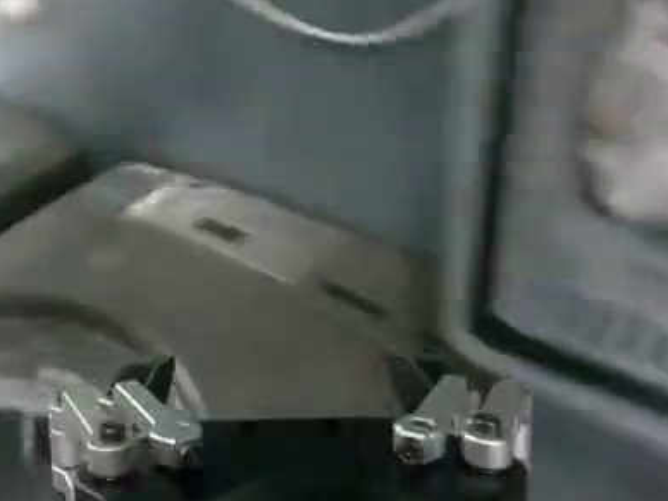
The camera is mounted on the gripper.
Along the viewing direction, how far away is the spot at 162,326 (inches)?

24.5 in.

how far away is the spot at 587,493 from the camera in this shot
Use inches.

20.6 in.

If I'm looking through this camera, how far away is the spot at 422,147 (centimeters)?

61.3 cm.

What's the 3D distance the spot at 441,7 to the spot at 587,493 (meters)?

0.445 m.

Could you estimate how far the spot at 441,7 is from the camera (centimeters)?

52.6 cm.

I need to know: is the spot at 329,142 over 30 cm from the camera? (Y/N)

Y.

